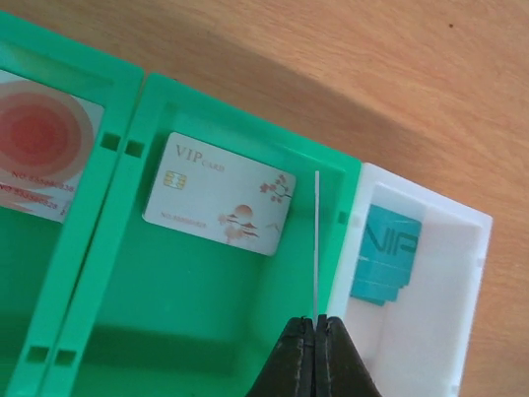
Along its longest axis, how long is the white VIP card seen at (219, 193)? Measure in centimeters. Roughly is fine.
Maybe 9 centimetres.
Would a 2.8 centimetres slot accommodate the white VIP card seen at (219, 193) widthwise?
No
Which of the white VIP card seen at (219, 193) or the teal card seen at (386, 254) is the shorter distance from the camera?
The white VIP card is closer.
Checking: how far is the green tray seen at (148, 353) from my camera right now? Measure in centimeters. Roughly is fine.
Maybe 24 centimetres.
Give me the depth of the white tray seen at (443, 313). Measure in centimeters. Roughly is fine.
Approximately 28 centimetres.
